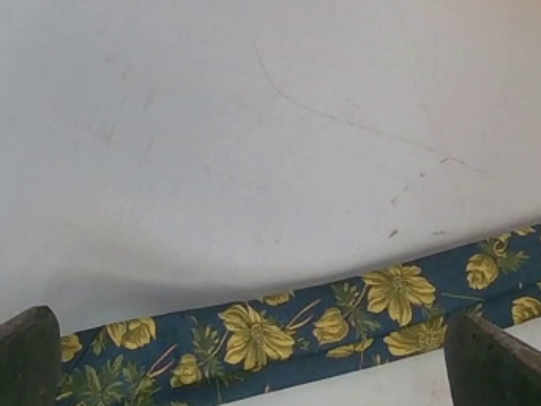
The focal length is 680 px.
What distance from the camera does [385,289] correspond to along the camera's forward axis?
1.263 feet

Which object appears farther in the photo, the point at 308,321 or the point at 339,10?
the point at 339,10

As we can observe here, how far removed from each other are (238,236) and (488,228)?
0.162m

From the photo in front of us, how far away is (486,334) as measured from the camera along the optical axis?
0.125 metres

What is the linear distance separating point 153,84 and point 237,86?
0.049m

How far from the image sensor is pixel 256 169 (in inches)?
15.61

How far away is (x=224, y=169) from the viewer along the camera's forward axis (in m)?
0.391

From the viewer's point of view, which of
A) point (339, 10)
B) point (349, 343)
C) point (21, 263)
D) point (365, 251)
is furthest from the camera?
point (339, 10)

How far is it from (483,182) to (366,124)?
0.085 meters

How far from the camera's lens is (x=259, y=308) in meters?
0.363

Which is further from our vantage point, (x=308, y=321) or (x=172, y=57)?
(x=172, y=57)

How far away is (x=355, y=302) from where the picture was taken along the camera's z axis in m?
0.377

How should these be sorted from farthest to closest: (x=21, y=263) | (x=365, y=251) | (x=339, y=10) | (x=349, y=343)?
(x=339, y=10)
(x=365, y=251)
(x=349, y=343)
(x=21, y=263)

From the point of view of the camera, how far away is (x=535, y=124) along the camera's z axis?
0.461 metres

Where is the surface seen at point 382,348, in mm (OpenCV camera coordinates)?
(63, 82, 379)

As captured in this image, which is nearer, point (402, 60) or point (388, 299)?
point (388, 299)

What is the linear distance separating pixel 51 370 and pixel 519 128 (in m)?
0.388

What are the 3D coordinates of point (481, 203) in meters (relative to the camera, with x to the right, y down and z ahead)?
(0.134, 0.000, 0.432)

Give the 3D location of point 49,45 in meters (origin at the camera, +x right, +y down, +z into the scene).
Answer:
(-0.124, -0.088, 0.383)

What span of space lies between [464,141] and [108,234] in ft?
0.764

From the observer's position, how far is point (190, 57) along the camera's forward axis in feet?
1.326

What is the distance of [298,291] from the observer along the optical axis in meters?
0.373

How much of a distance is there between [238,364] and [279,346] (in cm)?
2.4
